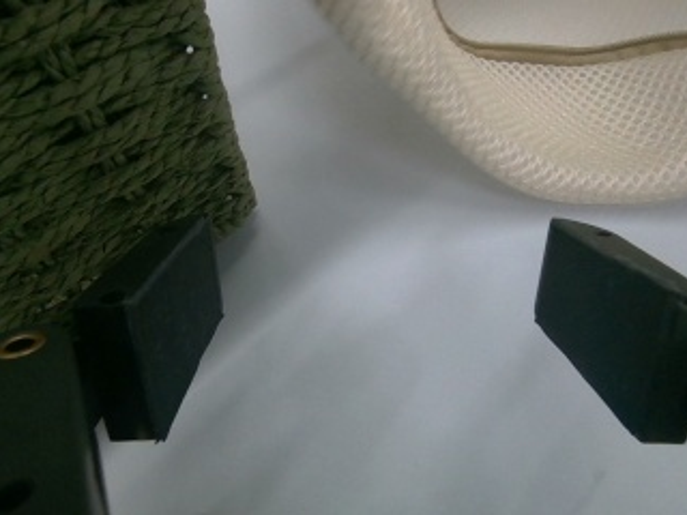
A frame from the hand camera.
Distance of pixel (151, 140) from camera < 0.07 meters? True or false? false
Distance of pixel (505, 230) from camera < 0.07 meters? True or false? false
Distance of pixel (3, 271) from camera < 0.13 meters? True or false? true
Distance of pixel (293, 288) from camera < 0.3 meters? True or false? true
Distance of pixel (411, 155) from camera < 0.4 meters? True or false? true
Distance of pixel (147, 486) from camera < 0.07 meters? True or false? false
